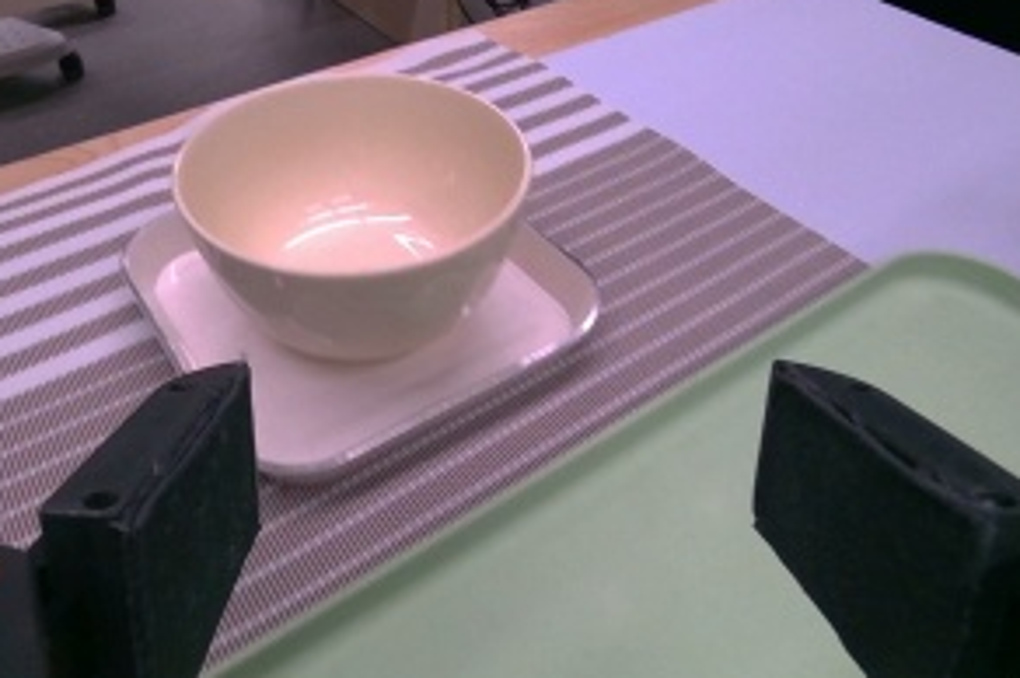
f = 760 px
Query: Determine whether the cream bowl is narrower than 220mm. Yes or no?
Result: yes
